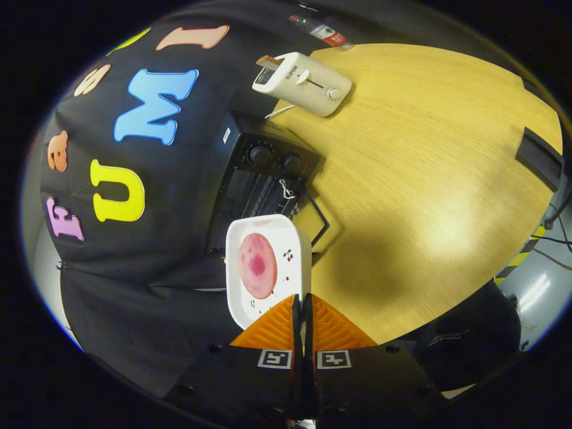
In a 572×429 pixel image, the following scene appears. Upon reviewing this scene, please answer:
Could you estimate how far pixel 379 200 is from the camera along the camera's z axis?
0.246 metres

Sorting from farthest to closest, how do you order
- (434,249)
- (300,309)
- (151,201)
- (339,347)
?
(151,201) > (434,249) > (300,309) > (339,347)

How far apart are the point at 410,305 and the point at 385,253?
0.089m

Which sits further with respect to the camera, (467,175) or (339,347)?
(467,175)

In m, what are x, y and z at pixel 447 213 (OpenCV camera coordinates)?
(0.177, -0.003, 0.156)

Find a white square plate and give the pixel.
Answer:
[291, 276]

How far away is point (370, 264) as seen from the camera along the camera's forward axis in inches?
9.38

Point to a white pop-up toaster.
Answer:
(304, 83)

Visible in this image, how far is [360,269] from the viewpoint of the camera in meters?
0.252

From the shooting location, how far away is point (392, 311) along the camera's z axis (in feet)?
0.612

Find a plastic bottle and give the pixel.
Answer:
(322, 31)

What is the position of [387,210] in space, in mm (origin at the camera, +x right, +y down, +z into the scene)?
(135, -7, 232)

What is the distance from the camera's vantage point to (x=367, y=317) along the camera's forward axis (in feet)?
0.711

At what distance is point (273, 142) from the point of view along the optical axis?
270mm

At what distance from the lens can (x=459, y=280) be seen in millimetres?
125

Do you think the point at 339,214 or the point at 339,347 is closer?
the point at 339,347

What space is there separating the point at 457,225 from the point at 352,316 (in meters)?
0.210

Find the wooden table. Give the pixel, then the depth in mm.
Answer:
(428, 178), 182 mm

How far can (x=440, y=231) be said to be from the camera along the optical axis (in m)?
0.161

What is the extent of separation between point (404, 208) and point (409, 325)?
0.175m

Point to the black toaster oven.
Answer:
[264, 173]

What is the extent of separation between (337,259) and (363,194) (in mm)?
127
